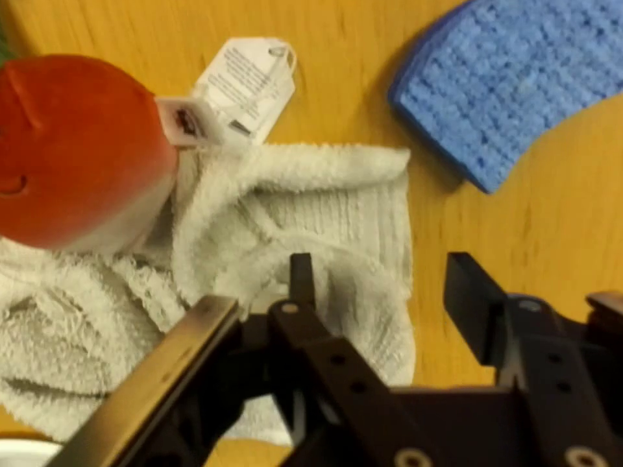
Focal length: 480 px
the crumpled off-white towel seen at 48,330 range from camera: 0.212 m
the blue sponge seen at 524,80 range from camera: 0.188 m
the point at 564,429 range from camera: 0.078 m
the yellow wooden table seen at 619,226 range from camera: 0.244 m
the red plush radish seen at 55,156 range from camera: 0.149 m
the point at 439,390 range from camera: 0.099 m
